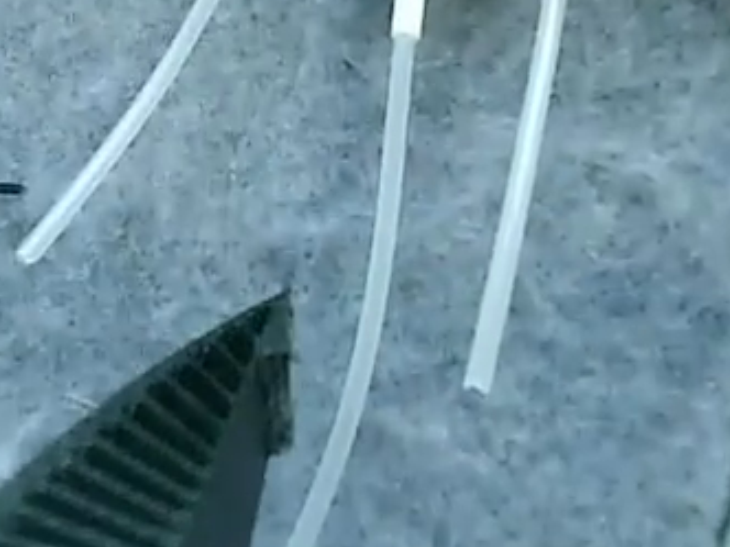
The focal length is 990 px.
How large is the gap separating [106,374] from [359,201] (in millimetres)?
46

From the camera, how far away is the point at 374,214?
0.144 metres

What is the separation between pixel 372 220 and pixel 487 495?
41mm

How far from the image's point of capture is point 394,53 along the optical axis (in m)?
0.137

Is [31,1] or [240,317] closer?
[240,317]

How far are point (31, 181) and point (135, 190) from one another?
18mm

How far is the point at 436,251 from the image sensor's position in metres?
0.142

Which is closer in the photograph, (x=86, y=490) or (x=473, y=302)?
(x=86, y=490)

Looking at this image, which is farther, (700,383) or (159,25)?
(159,25)

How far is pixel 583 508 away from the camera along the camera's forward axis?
13.5 centimetres

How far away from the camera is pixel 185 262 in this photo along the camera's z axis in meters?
0.148

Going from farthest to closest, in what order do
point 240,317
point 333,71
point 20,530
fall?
point 333,71
point 240,317
point 20,530

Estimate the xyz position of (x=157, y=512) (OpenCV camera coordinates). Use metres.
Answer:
(-0.020, 0.023, 0.097)

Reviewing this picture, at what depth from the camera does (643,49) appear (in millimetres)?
141

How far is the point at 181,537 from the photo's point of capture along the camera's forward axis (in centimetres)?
9.5

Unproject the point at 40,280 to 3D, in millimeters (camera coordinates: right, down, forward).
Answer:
(-50, 1, 152)

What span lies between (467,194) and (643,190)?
2.4 cm

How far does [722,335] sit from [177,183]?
0.080 meters

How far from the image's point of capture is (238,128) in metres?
0.150

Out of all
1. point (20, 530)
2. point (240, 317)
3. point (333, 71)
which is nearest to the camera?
point (20, 530)

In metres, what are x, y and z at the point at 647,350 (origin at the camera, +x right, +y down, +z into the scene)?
(0.037, 0.010, 0.136)

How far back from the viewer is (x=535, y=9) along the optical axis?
0.144 metres

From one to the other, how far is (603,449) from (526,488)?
0.037ft
